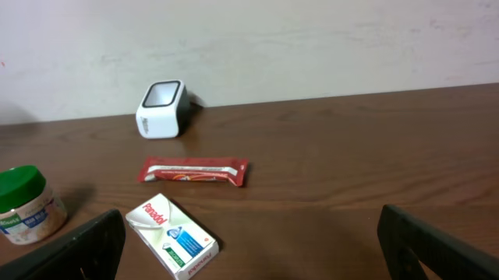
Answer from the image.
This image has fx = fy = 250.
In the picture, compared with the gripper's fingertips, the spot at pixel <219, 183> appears higher.
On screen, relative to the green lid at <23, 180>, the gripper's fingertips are lower.
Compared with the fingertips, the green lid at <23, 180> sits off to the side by 27 cm to the left.
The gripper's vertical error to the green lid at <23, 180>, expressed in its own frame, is 10 cm down.
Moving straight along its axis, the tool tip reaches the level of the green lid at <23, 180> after 18 cm.
